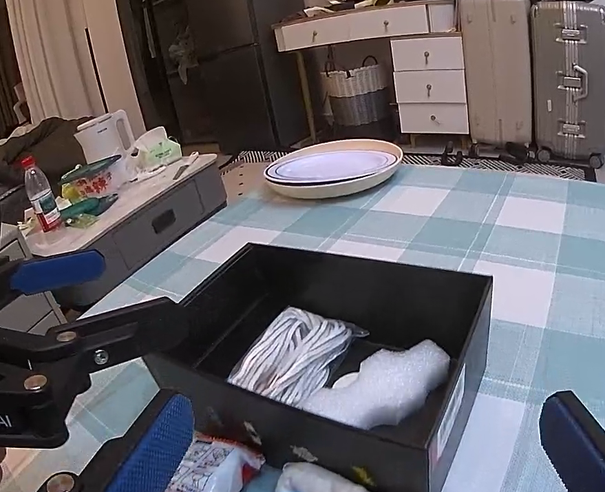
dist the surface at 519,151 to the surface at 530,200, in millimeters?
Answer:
Around 1492 mm, point to point.
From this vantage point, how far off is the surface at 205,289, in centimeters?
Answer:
That's 27.4 cm.
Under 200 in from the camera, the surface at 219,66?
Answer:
Yes
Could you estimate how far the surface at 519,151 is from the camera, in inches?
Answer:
67.0 in, roughly.
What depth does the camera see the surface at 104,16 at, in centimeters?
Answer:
The camera is 273.4 cm from the surface at 104,16.
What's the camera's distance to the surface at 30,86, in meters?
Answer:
Maybe 2.815 m.
